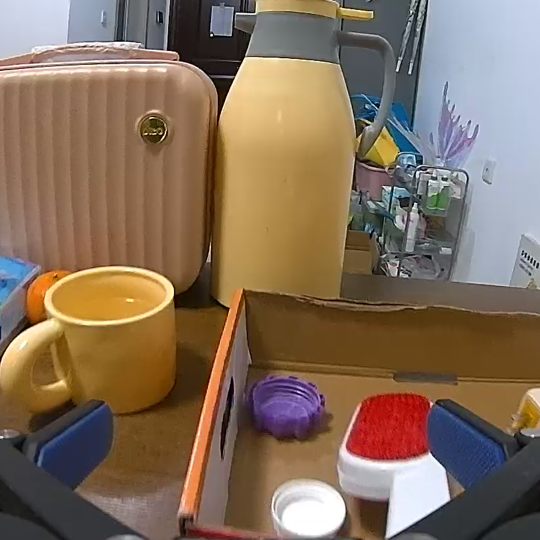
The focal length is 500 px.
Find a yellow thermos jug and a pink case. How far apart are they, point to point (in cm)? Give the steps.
Yellow thermos jug: at (282, 166), depth ≈ 43.9 cm
Pink case: at (67, 171), depth ≈ 43.0 cm
Difference across the image ≈ 20.2 cm
Depth difference = 43.9 - 43.0 = 0.9 cm
Straight-line distance = √(difference across the image² + depth difference²) = √(20.2² + 0.9²) = 20.2 cm
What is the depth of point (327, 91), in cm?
43.3
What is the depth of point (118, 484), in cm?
27.6
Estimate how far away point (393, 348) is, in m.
0.40
